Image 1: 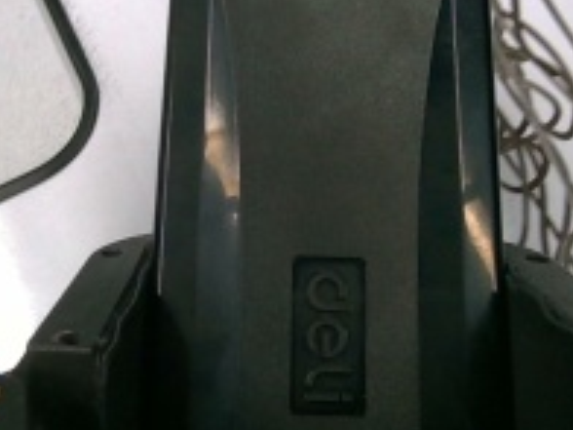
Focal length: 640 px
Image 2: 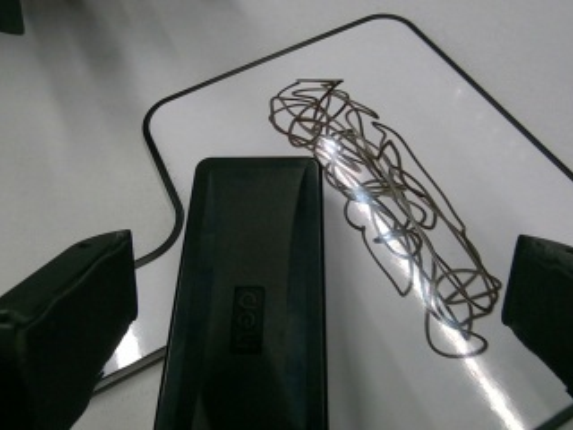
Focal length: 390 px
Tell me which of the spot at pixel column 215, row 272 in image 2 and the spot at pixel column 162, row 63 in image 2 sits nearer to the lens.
the spot at pixel column 215, row 272 in image 2
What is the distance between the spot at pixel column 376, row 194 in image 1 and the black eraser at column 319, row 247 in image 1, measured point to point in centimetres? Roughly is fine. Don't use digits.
one centimetre
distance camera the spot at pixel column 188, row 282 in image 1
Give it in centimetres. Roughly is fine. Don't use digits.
eight centimetres
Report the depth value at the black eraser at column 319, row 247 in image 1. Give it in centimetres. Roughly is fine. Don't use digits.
eight centimetres
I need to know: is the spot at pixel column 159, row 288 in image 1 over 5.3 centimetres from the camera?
yes
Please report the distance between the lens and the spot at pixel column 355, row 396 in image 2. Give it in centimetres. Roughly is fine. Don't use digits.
fourteen centimetres
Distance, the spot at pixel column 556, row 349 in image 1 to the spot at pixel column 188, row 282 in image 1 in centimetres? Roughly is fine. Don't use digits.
four centimetres
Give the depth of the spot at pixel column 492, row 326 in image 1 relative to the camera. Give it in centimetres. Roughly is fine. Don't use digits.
eight centimetres
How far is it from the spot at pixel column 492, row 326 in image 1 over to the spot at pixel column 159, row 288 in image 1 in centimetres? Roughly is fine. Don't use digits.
four centimetres
